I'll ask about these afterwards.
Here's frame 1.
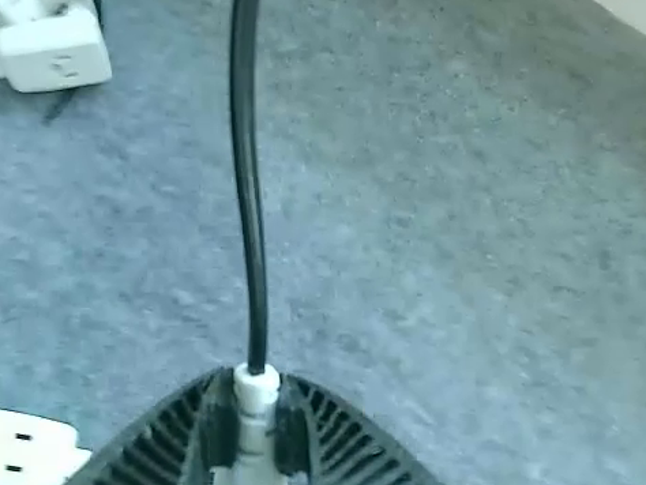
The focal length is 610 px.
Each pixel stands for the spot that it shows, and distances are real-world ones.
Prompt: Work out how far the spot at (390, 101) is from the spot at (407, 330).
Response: About 13.3 cm.

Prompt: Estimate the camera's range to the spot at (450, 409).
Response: About 28.2 cm.

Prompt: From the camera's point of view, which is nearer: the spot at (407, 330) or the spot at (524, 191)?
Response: The spot at (407, 330).

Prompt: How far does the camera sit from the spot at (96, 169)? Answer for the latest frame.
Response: About 30.2 cm.

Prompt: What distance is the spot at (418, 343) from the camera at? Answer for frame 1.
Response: About 29.3 cm.

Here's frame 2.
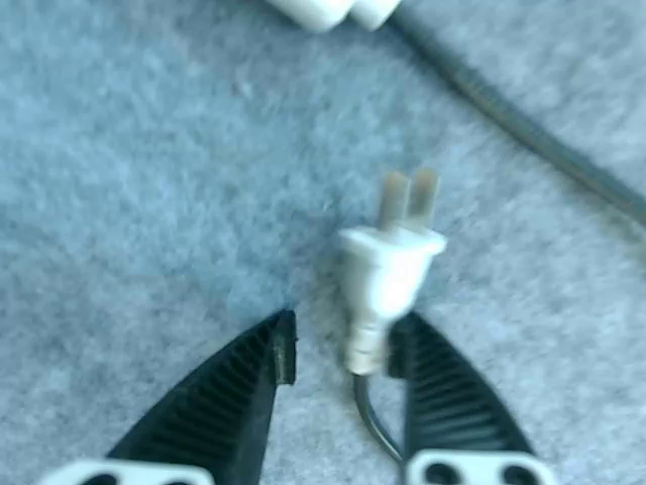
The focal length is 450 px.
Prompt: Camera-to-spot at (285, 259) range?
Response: About 11.3 cm.

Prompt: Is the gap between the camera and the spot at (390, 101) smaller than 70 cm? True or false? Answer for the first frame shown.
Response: True.

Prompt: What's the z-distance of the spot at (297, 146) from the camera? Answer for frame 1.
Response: About 32.6 cm.

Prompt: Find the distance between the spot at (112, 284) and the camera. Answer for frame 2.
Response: About 11.0 cm.

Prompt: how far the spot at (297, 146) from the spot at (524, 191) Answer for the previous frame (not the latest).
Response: About 12.6 cm.

